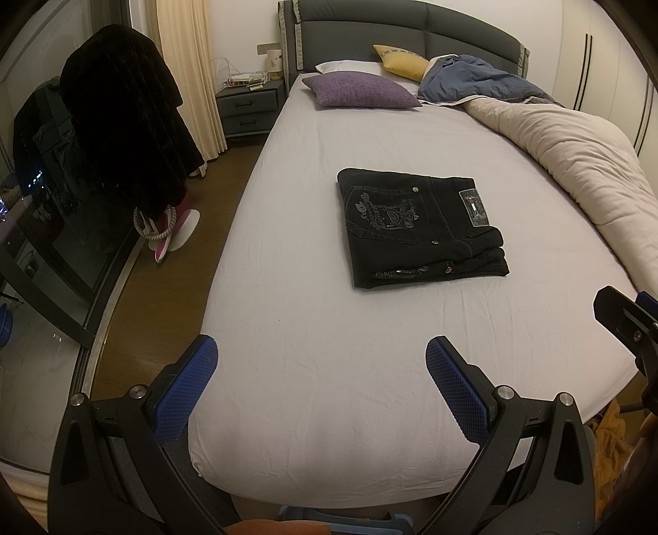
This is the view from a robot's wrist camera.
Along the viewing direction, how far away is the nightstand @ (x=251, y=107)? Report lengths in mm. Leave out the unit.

1521

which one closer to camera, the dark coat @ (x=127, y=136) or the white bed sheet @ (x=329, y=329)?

white bed sheet

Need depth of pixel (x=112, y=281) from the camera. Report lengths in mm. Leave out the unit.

1111

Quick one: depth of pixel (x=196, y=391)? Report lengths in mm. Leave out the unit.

90

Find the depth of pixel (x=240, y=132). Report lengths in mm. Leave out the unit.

1684

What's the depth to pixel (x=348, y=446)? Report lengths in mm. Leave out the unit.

228

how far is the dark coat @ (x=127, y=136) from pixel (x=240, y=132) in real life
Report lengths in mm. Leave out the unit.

1198

